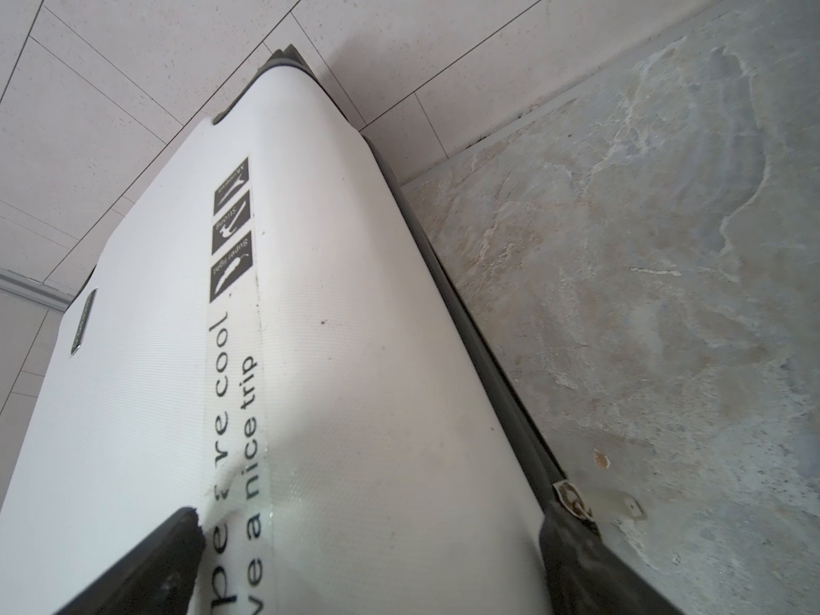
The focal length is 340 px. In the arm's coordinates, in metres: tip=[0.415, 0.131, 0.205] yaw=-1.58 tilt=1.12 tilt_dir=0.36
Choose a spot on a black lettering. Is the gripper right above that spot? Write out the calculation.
Black lettering: at (257, 562)
Where the gripper would land: (356, 529)
Gap right in the picture ≈ -0.013 m
Gap up in the picture ≈ -0.006 m
Picture right, in the arm's axes = (cos(yaw), sin(yaw)) = (cos(-1.58), sin(-1.58)) = (-0.009, -1.000)
Picture up, in the arm's axes = (-sin(yaw), cos(yaw)) = (1.000, -0.009)
Move = gap right × picture right + gap up × picture up = -0.013 × (-0.009, -1.000) + (-0.006) × (1.000, -0.009) = (-0.006, 0.013) m
Goal = tip + move = (0.415, 0.131) + (-0.006, 0.013) = (0.409, 0.144) m
Length of the move = √((-0.006)² + 0.013²) = 0.014 m
Lined up (within 0.02 m)? 0.014 < 0.02, so yes
